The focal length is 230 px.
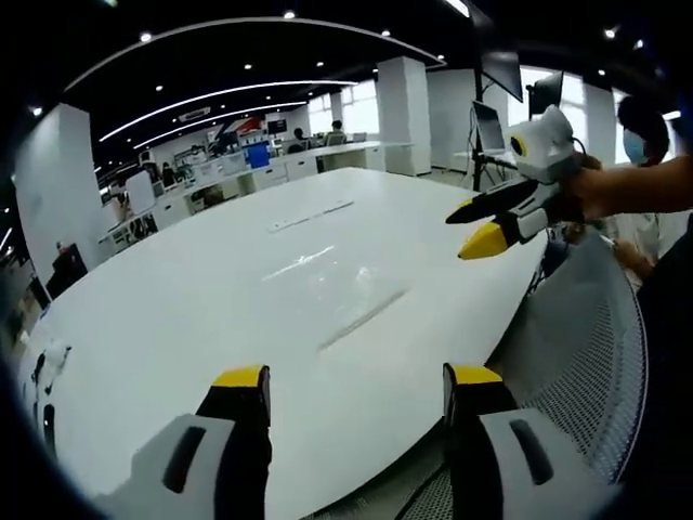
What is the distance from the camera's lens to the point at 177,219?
1705 millimetres

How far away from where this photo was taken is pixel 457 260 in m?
0.420

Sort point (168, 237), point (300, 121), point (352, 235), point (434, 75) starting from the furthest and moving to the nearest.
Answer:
point (300, 121) > point (434, 75) > point (168, 237) > point (352, 235)

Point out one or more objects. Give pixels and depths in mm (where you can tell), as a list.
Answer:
- resealable bag (349, 303): 349 mm
- white bench (162, 325): 315 mm
- mesh chair (574, 358)

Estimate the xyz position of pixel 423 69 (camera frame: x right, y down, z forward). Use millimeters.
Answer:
(1511, -4068, 3431)

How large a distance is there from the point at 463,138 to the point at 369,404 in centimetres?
532.0

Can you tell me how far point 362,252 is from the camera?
47.5cm

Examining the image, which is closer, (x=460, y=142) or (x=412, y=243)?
(x=412, y=243)

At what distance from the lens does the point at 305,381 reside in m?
0.239

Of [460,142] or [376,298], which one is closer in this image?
[376,298]

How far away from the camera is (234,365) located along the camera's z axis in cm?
25.7

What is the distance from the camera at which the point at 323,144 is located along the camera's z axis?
14.908 ft

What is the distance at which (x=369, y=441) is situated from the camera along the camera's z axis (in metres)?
0.173

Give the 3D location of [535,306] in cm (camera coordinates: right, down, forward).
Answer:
(26.5, 6.5, 25.1)

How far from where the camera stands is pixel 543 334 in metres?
0.188

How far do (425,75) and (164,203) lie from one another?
5126 mm

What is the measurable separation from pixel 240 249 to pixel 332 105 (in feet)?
22.638

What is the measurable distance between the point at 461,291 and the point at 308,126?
7.596 m
